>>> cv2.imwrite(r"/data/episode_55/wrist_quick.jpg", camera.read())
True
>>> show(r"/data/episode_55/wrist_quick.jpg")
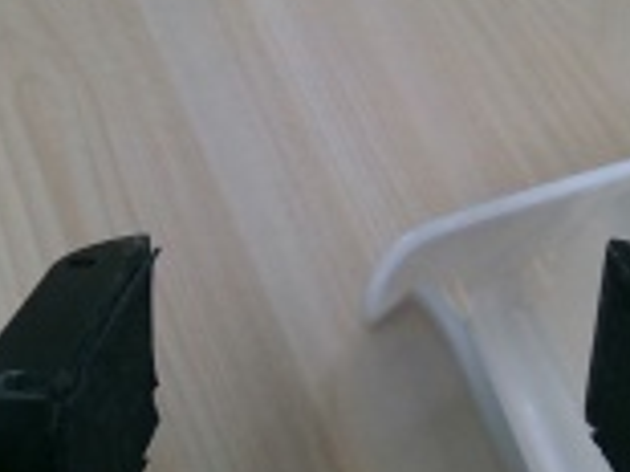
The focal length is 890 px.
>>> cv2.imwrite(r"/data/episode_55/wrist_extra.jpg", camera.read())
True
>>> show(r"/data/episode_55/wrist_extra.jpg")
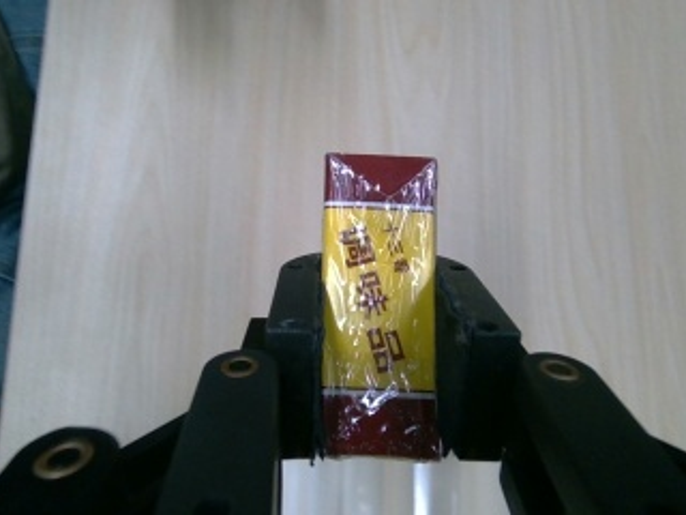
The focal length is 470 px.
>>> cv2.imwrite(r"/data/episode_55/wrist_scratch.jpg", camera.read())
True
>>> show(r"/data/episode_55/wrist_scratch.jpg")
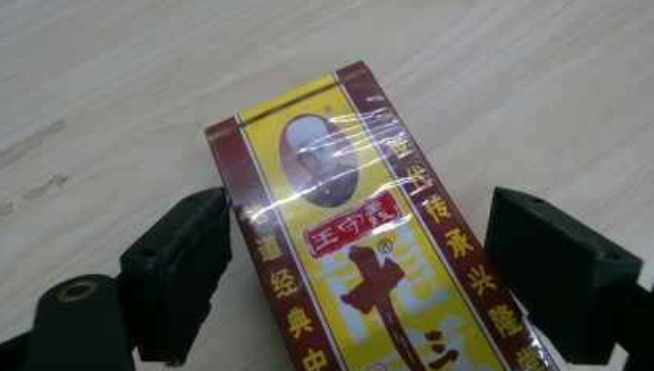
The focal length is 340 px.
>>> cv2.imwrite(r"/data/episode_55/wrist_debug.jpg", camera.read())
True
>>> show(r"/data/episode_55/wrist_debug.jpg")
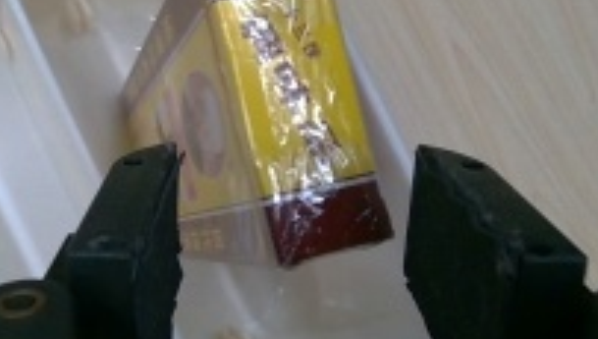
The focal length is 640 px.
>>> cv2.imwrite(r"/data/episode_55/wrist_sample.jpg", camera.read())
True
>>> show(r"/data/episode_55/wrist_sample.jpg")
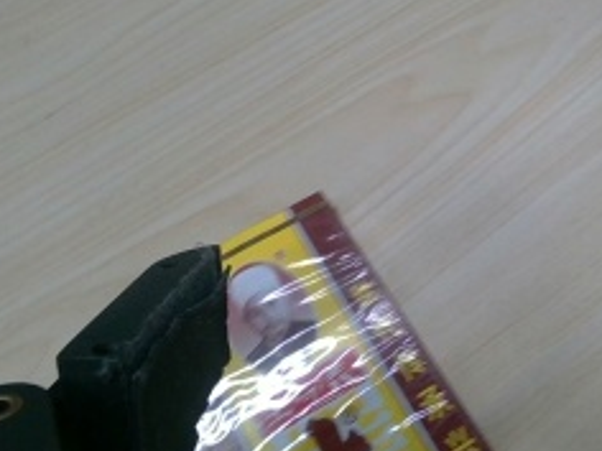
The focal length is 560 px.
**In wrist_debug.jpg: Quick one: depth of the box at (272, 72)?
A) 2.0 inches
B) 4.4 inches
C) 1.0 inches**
B)

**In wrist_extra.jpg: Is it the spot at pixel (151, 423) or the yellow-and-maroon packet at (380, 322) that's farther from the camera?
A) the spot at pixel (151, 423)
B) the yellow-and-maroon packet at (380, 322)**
A)

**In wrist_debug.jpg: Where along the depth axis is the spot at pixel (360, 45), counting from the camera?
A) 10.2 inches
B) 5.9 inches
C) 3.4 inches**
A)

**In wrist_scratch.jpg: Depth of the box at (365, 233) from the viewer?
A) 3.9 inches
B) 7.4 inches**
A)

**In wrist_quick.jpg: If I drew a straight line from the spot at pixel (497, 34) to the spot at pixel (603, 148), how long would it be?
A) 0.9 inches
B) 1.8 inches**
B)

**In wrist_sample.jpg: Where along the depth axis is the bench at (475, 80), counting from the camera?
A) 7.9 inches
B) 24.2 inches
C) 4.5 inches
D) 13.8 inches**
A)

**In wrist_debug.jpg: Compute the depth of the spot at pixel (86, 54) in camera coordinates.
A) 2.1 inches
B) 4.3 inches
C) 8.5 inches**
C)

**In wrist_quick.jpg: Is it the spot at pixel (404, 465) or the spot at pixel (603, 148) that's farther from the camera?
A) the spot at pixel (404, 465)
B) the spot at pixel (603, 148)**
B)

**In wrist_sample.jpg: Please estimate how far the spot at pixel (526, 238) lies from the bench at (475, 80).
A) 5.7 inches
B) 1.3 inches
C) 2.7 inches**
C)

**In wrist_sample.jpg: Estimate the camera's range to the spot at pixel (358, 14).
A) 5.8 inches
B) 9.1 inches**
B)

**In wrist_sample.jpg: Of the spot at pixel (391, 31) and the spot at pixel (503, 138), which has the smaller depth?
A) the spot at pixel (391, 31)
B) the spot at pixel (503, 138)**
B)

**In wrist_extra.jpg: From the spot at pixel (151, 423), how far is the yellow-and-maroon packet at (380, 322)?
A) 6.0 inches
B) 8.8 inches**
B)

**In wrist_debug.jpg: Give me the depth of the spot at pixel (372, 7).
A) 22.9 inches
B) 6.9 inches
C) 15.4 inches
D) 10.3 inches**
D)

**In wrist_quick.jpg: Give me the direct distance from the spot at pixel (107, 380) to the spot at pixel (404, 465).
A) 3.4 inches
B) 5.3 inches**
B)

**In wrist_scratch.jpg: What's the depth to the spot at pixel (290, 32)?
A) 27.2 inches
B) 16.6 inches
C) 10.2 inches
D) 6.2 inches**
D)

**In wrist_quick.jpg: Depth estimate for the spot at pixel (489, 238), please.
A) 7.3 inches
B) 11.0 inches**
A)

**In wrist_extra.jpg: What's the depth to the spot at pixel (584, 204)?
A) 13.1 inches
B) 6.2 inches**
A)

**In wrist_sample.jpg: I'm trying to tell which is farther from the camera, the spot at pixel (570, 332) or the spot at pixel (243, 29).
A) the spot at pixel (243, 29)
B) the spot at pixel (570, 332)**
A)

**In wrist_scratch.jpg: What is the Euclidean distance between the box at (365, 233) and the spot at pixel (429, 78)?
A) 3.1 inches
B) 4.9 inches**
A)

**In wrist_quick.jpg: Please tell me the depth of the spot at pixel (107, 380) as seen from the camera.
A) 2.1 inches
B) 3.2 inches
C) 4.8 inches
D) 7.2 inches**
B)

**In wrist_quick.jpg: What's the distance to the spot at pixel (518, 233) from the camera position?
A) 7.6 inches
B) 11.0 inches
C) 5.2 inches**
A)

